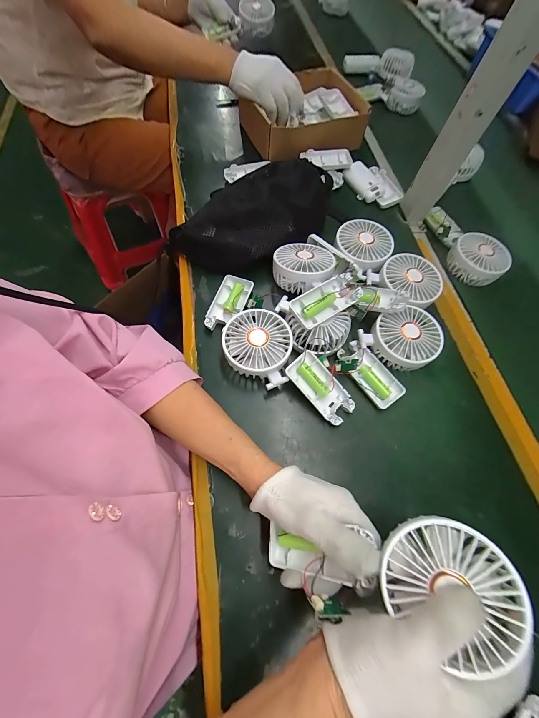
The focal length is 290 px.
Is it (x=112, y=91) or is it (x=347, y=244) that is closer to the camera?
(x=347, y=244)

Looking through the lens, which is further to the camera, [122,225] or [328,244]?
[122,225]

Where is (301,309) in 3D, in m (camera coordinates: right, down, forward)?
(0.041, -0.063, 0.368)

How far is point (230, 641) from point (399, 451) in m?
0.260

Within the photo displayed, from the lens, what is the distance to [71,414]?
0.682 feet

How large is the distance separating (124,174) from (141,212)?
17.85 inches

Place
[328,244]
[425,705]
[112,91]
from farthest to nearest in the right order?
[112,91], [328,244], [425,705]

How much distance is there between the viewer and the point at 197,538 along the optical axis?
0.307m

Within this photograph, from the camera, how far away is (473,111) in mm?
373

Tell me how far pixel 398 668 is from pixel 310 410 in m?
0.231

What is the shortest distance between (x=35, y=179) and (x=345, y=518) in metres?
2.196

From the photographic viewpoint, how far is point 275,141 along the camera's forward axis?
546 millimetres

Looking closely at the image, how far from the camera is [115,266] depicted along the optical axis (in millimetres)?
1119

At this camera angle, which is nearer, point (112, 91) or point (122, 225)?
point (112, 91)

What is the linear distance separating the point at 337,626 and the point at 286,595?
9.4 cm

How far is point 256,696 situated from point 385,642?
0.353 feet

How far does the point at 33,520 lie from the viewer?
6.66 inches

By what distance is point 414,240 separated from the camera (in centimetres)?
52.3

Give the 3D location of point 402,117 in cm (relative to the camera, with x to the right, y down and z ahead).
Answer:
(32.8, -59.6, 71.0)

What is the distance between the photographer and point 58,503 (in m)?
0.178

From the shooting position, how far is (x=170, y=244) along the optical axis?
44.5cm

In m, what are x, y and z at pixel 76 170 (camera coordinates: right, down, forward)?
(-0.524, -0.512, 0.781)

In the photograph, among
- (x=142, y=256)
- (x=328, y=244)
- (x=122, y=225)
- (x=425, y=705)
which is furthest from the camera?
(x=122, y=225)
